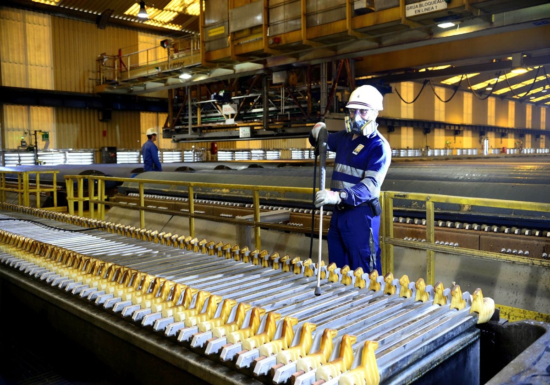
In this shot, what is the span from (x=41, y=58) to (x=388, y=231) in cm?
2119

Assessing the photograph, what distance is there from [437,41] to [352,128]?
15.2ft

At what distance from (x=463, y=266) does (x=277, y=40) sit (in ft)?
18.5

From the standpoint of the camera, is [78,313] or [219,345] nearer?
[219,345]

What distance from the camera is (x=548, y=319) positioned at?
3.58m

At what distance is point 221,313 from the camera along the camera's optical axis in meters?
1.80

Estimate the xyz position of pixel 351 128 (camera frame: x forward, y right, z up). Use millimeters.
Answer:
(3490, 580, 486)

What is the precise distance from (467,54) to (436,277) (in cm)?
522

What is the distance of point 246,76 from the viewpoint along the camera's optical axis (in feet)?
37.4

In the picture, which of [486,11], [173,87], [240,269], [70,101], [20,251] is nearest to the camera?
[240,269]

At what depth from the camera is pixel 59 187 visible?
12.4 m

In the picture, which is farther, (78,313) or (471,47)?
(471,47)

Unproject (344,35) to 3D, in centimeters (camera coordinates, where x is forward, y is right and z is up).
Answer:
(750, 113, 257)

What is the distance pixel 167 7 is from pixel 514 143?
27791mm

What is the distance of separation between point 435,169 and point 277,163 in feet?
24.3

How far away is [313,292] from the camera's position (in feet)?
7.05

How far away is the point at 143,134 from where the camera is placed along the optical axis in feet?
78.8

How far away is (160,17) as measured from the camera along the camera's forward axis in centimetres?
2305

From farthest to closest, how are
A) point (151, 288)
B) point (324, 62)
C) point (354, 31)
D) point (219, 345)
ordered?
point (324, 62)
point (354, 31)
point (151, 288)
point (219, 345)

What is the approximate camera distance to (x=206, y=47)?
10.0 meters

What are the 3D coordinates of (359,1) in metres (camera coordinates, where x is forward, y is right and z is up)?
(6.86, 1.26, 2.85)

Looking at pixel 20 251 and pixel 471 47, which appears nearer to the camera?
pixel 20 251

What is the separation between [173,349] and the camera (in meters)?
1.78
